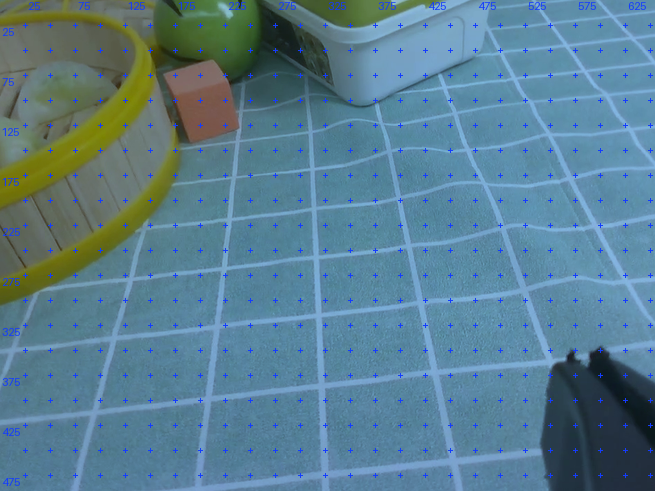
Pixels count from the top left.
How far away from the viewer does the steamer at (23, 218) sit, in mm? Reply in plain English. Looking through the camera, the steamer at (23, 218) is about 306mm away.
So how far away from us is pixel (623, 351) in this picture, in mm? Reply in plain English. The range from the camera to pixel (623, 351) is 261mm.
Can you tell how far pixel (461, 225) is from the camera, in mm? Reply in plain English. The image puts pixel (461, 225) at a depth of 329mm.
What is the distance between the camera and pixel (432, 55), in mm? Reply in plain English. Relative to the camera, pixel (432, 55) sits at a depth of 429mm.
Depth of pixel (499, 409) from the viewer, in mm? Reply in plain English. Pixel (499, 409) appears at a camera distance of 247mm.
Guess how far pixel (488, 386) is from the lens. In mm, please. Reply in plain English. Pixel (488, 386) appears at a camera distance of 255mm.
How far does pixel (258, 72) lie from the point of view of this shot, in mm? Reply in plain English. The estimated depth of pixel (258, 72) from the camera is 482mm.
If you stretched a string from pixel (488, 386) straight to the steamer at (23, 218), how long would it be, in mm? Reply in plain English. A string stretched from pixel (488, 386) to the steamer at (23, 218) would measure 229mm.
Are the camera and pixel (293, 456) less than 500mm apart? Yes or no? Yes.
